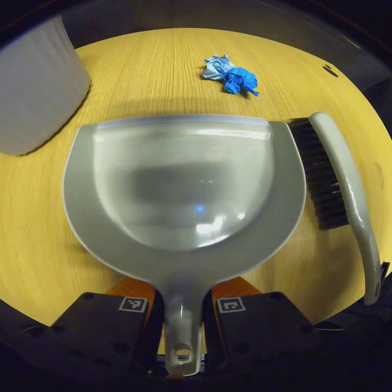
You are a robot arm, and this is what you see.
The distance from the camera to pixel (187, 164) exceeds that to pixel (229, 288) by 6 centimeters.
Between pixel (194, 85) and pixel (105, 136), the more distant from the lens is pixel (194, 85).
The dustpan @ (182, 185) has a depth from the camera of 15 centimeters.
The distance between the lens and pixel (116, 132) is 14 centimeters.
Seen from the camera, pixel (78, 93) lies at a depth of 13 centimeters.
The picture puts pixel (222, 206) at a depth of 15 centimeters.
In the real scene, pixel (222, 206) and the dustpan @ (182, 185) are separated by 4 centimeters, point to point.
